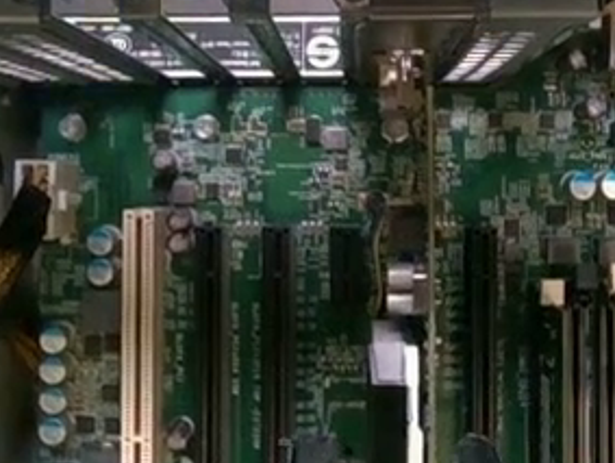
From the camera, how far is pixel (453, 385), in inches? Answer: That's 10.5 in.
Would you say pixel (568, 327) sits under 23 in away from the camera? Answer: yes
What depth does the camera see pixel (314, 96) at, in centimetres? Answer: It's roughly 26.5 cm from the lens.
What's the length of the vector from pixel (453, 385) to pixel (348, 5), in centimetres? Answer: Roughly 14.7 cm in a straight line.
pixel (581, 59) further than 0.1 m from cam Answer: yes
